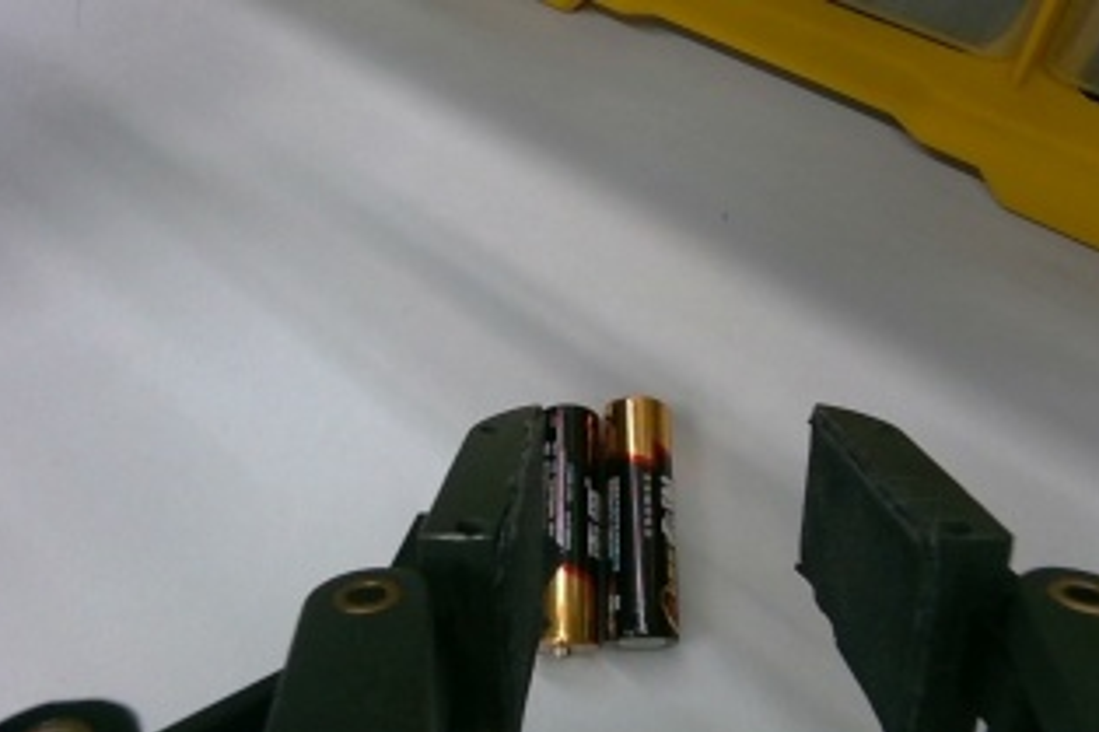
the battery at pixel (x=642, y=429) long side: 5.1 cm
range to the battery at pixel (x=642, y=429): 15.9 cm
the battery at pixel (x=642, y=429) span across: 1.3 cm
